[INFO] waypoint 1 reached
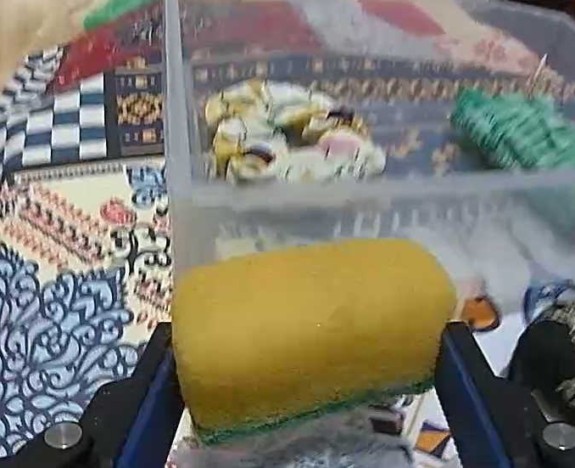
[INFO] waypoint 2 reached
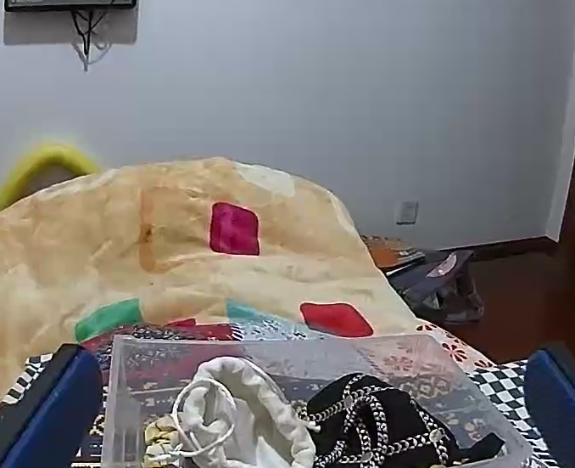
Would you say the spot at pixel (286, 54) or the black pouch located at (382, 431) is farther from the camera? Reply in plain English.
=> Looking at the spot at pixel (286, 54) and the black pouch located at (382, 431), the one further back is the spot at pixel (286, 54).
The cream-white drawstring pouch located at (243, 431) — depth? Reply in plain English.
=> Along the camera's viewing axis, the cream-white drawstring pouch located at (243, 431) is 276 mm out.
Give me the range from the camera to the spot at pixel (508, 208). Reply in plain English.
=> Looking through the camera, the spot at pixel (508, 208) is about 2234 mm away.
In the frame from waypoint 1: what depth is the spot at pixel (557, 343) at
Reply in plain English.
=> The distance from the camera to the spot at pixel (557, 343) comes out to 157 mm.
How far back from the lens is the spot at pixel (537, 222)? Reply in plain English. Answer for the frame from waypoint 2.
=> The spot at pixel (537, 222) lies at roughly 2341 mm from the camera.
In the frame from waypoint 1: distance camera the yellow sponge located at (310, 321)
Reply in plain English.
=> Measured from the camera, the yellow sponge located at (310, 321) is 101 mm away.
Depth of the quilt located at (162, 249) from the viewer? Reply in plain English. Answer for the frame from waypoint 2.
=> The range from the camera to the quilt located at (162, 249) is 798 mm.
